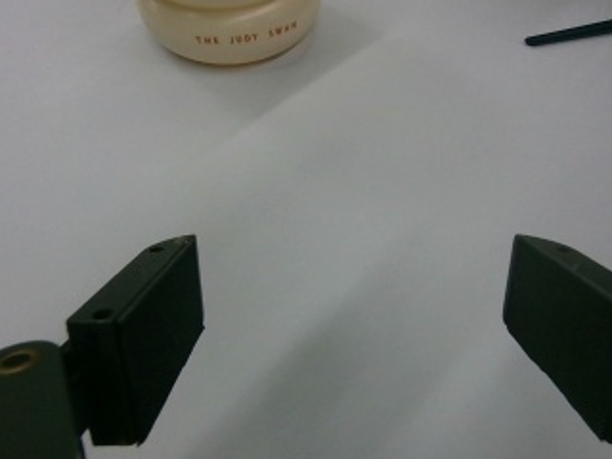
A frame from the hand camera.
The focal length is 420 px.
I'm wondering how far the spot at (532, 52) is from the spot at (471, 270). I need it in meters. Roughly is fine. Estimated: 0.16 meters.
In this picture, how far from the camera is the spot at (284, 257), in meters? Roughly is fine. I'd say 0.17 meters.
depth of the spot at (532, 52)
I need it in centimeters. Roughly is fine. Somewhere near 24 centimeters.
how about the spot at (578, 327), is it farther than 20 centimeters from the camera no
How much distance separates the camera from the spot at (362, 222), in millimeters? Close to 177 millimeters.
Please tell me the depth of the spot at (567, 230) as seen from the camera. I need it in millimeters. 173 millimeters from the camera.
